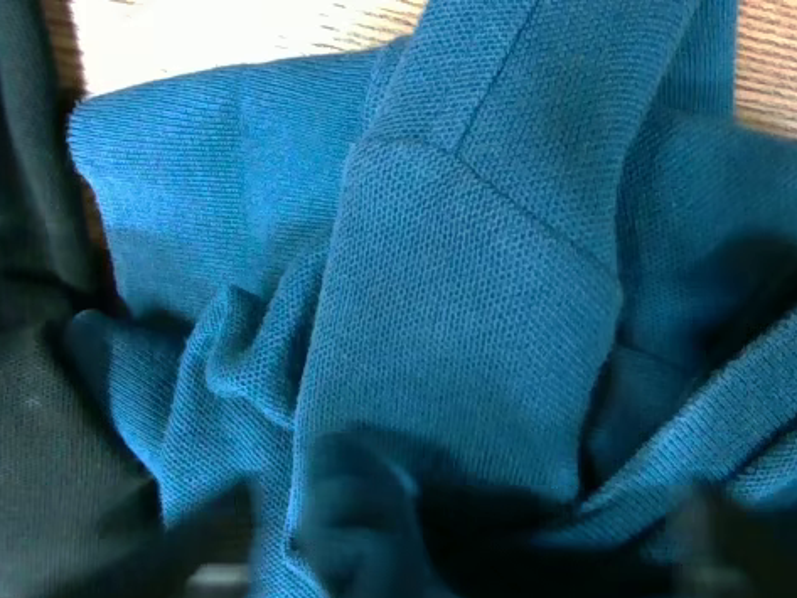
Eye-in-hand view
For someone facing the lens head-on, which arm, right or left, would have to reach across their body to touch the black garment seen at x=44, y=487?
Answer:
left
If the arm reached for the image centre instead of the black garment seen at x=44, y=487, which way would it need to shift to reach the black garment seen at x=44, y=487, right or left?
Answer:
left
